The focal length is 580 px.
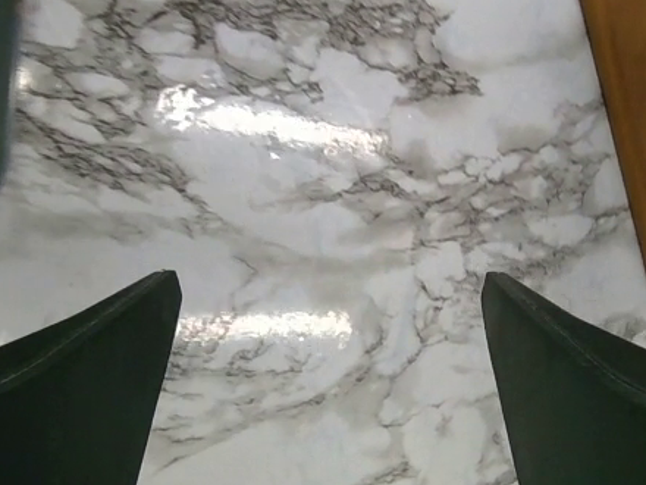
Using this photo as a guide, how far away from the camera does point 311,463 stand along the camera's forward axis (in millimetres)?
365

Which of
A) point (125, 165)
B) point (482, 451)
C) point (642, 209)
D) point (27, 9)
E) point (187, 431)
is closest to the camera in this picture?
point (27, 9)

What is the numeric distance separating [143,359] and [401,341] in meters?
0.27

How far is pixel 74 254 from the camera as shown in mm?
275

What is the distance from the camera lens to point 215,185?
11.89 inches

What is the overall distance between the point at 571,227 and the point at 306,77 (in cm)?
25.9

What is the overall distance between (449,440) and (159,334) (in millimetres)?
334

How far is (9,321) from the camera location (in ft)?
0.88

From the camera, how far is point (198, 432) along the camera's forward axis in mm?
324

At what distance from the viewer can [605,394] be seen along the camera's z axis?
7.7 cm

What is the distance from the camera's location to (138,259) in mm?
290

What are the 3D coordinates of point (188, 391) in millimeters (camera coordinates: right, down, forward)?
(-72, 80, 316)

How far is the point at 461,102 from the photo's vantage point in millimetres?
371

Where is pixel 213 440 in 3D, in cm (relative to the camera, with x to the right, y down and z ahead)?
(-6.0, 11.0, 32.9)

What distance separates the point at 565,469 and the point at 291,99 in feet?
0.83

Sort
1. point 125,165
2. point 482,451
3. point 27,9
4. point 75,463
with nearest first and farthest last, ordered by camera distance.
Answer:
point 75,463, point 27,9, point 125,165, point 482,451

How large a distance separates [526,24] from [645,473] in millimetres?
380

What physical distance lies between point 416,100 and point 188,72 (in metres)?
0.14

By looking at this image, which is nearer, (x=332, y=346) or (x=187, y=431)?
(x=187, y=431)

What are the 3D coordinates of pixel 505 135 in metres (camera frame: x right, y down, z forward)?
(0.129, -0.075, 0.396)

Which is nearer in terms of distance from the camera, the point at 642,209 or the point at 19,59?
the point at 19,59

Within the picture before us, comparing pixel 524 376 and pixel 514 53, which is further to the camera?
pixel 514 53

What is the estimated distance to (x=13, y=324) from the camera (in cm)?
26.9
